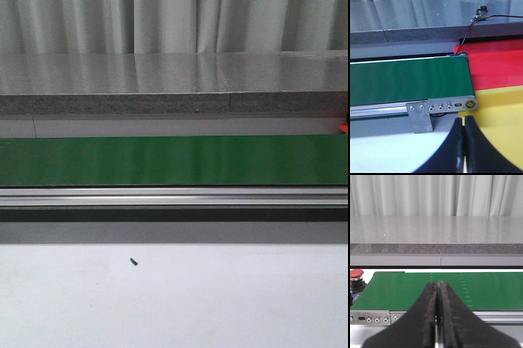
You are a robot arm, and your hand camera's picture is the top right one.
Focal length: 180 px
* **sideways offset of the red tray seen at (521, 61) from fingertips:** 17 cm to the right.
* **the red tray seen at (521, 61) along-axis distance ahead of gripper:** 41 cm.
